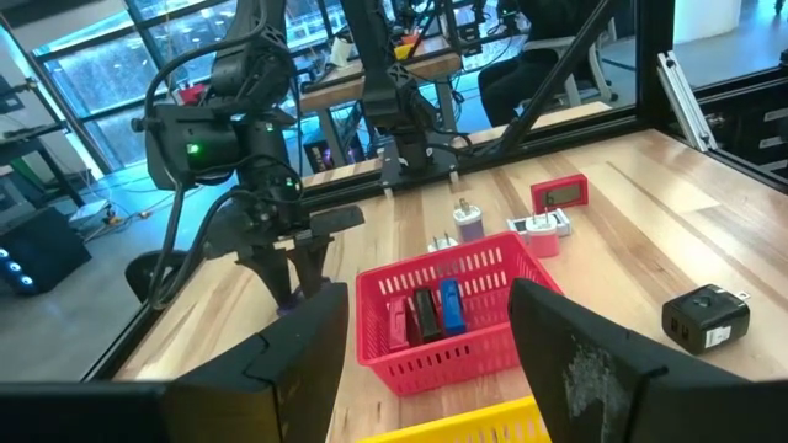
**Question:** The yellow tray at (507, 422) sits on which side of the fingers, left or right?
A) right
B) left
**Answer:** A)

**Question:** Which vertical way does the arm shift, in its camera's picture, to aim straight at the yellow tray at (507, 422)?
A) down
B) up
**Answer:** A)

**Question:** how far ahead of the gripper tips is the black charger at (704, 315) along its axis
A) 76 mm
B) 135 mm
C) 42 mm
D) 241 mm
**Answer:** B)

**Question:** Shift the hand to face the black charger at (704, 315): how much over and up or down?
A) left 199 mm, then up 94 mm
B) right 199 mm, then up 94 mm
C) left 199 mm, then down 94 mm
D) right 199 mm, then down 94 mm
**Answer:** D)

